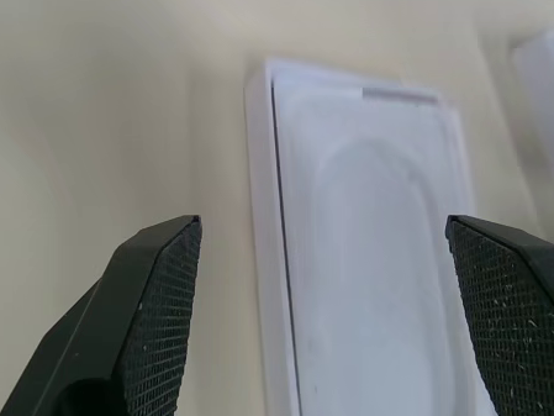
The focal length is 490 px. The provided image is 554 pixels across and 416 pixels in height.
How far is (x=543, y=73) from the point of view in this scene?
290mm

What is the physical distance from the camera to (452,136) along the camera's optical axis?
0.245 m

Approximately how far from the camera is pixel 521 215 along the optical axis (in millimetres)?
258

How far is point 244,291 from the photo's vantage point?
175 mm

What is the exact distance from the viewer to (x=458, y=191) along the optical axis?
0.777 ft

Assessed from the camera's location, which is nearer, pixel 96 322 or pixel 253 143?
pixel 96 322

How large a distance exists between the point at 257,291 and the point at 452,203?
111 mm

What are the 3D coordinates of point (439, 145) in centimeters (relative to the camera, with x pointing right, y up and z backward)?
(8.1, 3.1, -23.9)

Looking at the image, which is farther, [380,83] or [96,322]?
[380,83]

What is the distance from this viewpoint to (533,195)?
269 mm

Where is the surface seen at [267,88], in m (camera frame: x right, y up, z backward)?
(-0.004, 0.049, -0.198)

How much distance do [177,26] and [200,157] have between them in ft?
0.183

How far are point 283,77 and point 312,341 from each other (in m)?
0.107

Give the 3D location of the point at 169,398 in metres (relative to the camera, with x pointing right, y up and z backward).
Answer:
(-0.017, -0.030, -0.078)

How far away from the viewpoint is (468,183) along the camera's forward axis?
24.1 centimetres

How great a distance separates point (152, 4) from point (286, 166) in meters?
0.083

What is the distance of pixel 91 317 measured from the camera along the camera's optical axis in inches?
2.58

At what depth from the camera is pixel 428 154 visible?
0.234 m

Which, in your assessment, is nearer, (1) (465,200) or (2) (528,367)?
(2) (528,367)

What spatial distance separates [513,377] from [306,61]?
16.9 centimetres

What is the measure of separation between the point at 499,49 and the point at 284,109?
0.171 meters
